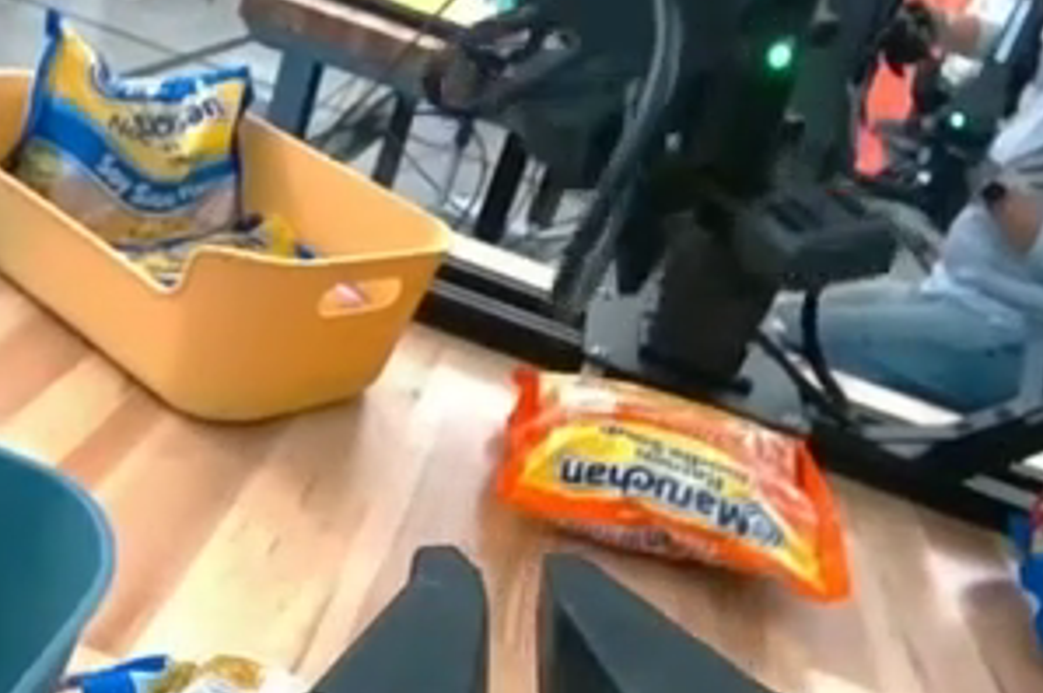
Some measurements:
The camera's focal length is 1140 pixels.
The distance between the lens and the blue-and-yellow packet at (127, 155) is 51.2 centimeters.
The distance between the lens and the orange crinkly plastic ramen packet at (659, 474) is 43.4 centimeters.
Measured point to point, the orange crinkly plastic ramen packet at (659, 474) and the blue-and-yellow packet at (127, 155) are 27.5 centimeters apart.
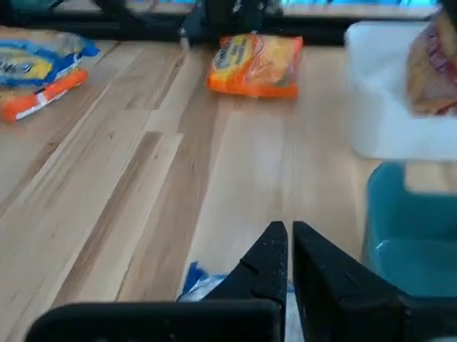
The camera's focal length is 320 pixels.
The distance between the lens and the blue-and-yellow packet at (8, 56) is 36.1 centimeters.
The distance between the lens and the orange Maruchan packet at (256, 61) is 39.3 centimeters.
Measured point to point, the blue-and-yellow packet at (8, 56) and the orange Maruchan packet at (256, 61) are 28.2 centimeters apart.
